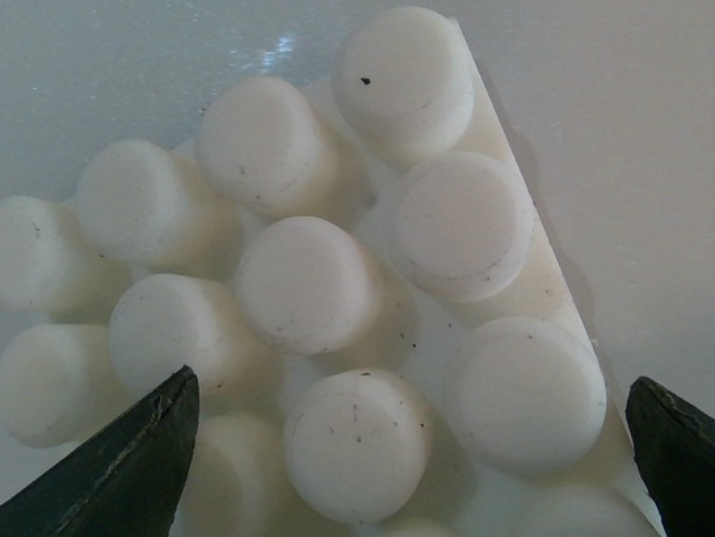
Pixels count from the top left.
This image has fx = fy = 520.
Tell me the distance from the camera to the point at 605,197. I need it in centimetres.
Roughly 11.0cm.
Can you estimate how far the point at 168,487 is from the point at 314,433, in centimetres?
Around 2.6cm.
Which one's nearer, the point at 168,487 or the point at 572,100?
Pretty sure it's the point at 168,487.
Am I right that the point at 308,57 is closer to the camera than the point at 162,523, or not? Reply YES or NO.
NO
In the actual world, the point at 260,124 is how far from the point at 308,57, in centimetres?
The distance is about 3.8cm.
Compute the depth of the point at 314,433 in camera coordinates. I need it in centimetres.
I'd say 9.3cm.
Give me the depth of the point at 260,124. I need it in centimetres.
Depth: 10.4cm.
